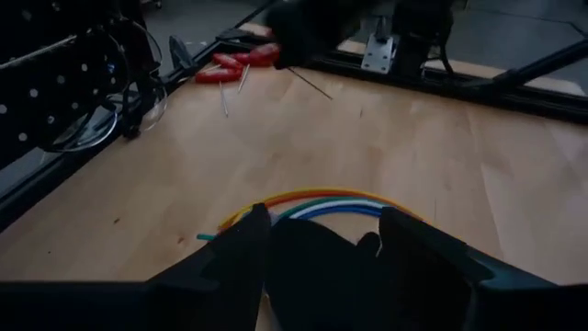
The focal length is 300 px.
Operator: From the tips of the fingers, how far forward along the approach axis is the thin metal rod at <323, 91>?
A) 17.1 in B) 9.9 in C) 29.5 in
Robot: A
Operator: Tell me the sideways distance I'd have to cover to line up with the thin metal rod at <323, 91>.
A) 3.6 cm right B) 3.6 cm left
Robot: A
